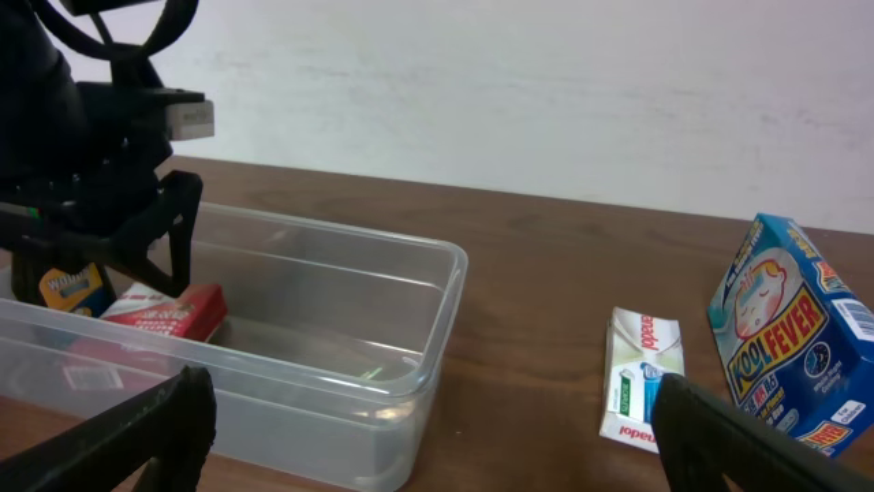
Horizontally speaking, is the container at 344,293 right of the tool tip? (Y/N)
N

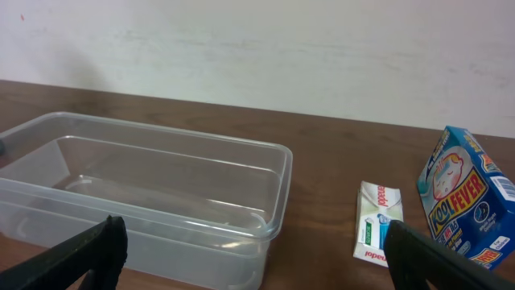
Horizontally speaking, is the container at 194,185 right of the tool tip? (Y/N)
N

